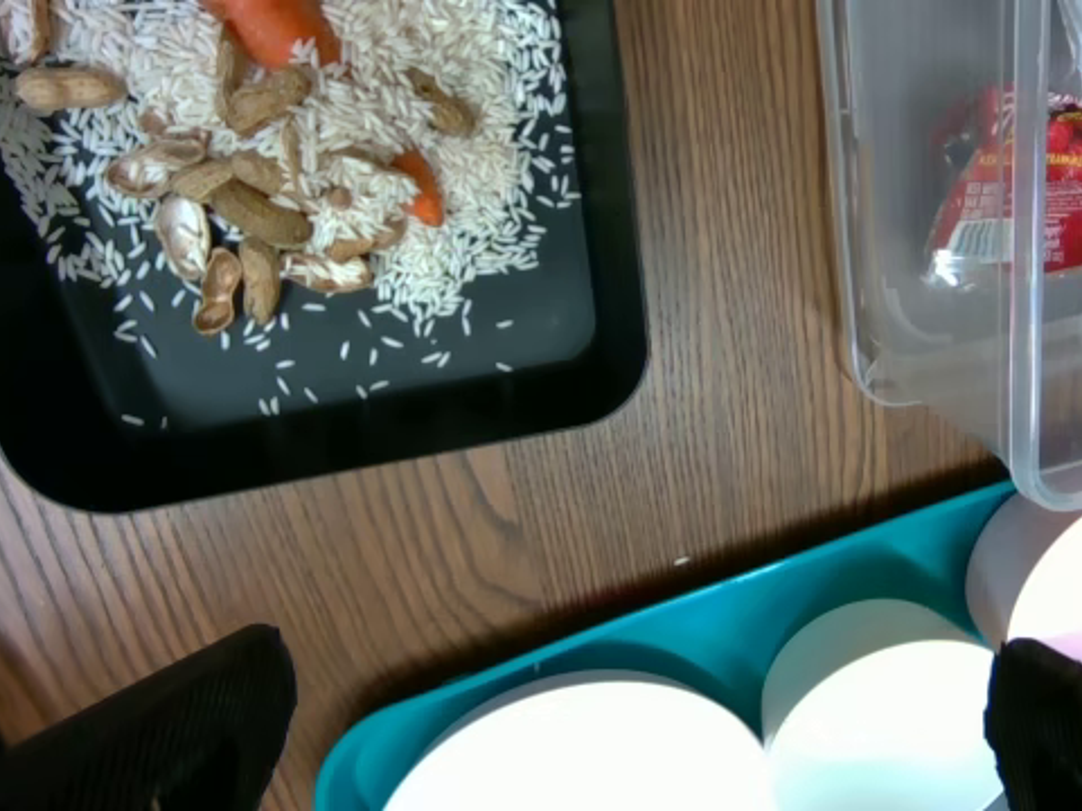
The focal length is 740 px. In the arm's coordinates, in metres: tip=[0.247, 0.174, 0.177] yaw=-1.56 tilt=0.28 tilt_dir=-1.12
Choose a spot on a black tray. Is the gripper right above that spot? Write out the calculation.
Black tray: pixel (61, 379)
Spot straight below the gripper: (510, 337)
Gap right in the picture ≈ -0.138 m
Gap up in the picture ≈ -0.004 m
Picture right, in the arm's axes = (cos(yaw), sin(yaw)) = (cos(-1.56), sin(-1.56)) = (0.011, -1.000)
Picture up, in the arm's axes = (-sin(yaw), cos(yaw)) = (1.000, 0.011)
Move = gap right × picture right + gap up × picture up = -0.138 × (0.011, -1.000) + (-0.004) × (1.000, 0.011) = (-0.006, 0.138) m
Goal = tip + move = (0.247, 0.174) + (-0.006, 0.138) = (0.241, 0.312) m
Distance to move = √((-0.006)² + 0.138²) = 0.138 m
Lined up (within 0.02 m)? 0.138 ≥ 0.02, so no
